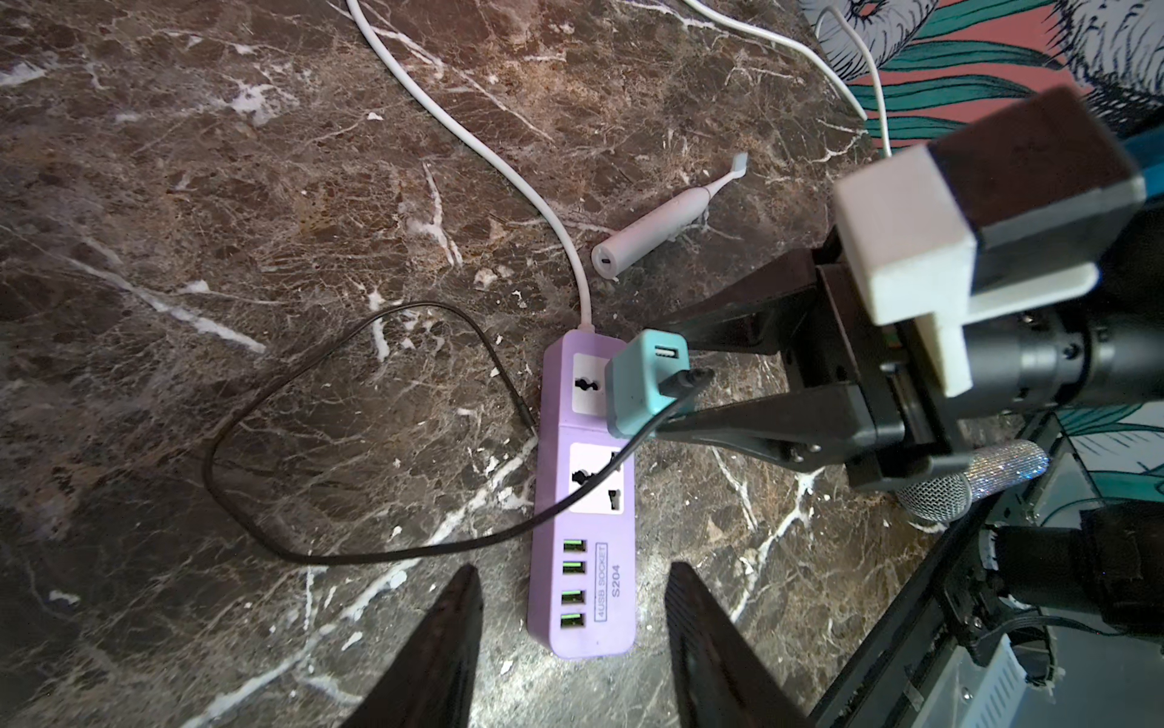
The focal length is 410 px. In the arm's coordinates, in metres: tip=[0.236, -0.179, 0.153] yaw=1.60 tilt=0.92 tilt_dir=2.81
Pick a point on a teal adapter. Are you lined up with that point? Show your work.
Teal adapter: pixel (652, 357)
Spot straight below the gripper: (460, 550)
Error right in the picture ~ 0.060 m
Error up in the picture ~ 0.077 m
Picture right, in the arm's axes = (cos(yaw), sin(yaw)) = (cos(1.60), sin(1.60)) = (-0.029, 1.000)
Picture up, in the arm's axes = (-sin(yaw), cos(yaw)) = (-1.000, -0.029)
Move = error right * picture right + error up * picture up = 0.060 * (-0.029, 1.000) + 0.077 * (-1.000, -0.029) = (-0.079, 0.058) m
Goal = tip + move = (0.236, -0.179) + (-0.079, 0.058) = (0.157, -0.121) m
Distance to move = sqrt((-0.079)**2 + 0.058**2) = 0.098 m
Lined up (within 0.02 m)? 0.098 >= 0.02, so no
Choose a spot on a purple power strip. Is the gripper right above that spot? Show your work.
Purple power strip: pixel (584, 547)
Spot straight below the gripper: (460, 550)
Error right in the picture ~ 0.057 m
Error up in the picture ~ 0.001 m
Picture right, in the arm's axes = (cos(yaw), sin(yaw)) = (cos(1.60), sin(1.60)) = (-0.029, 1.000)
Picture up, in the arm's axes = (-sin(yaw), cos(yaw)) = (-1.000, -0.029)
Move = error right * picture right + error up * picture up = 0.057 * (-0.029, 1.000) + 0.001 * (-1.000, -0.029) = (-0.003, 0.057) m
Goal = tip + move = (0.236, -0.179) + (-0.003, 0.057) = (0.233, -0.122) m
Distance to move = sqrt((-0.003)**2 + 0.057**2) = 0.057 m
Lined up (within 0.02 m)? 0.057 >= 0.02, so no
